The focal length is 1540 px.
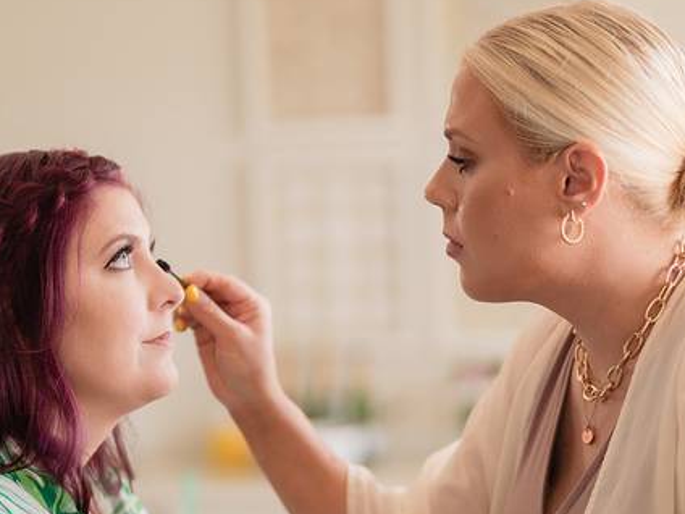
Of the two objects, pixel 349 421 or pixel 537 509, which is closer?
pixel 537 509

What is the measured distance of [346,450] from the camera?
425cm

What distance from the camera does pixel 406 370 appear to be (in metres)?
4.50

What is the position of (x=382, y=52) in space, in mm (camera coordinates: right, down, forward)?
(115, -591, 4472)

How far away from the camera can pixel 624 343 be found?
157 centimetres

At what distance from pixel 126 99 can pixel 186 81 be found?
0.63 ft

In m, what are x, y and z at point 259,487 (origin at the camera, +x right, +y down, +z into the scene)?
(-0.23, 0.63, 4.21)

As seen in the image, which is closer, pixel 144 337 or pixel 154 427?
pixel 144 337

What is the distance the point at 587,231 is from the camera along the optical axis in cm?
149

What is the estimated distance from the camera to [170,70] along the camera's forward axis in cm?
460

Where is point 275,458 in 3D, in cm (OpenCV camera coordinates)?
(-9, 26, 195)

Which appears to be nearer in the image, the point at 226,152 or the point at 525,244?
the point at 525,244

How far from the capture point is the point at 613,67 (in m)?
1.46

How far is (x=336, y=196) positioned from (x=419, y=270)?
0.33m

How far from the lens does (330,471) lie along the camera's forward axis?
75.9 inches

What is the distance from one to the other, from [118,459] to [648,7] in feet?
9.64

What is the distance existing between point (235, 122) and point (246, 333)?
2.74 meters

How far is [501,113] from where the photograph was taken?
1.50 m

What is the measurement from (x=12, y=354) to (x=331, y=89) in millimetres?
3092

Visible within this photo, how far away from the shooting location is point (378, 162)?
4496 millimetres

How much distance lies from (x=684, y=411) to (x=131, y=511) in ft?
2.12
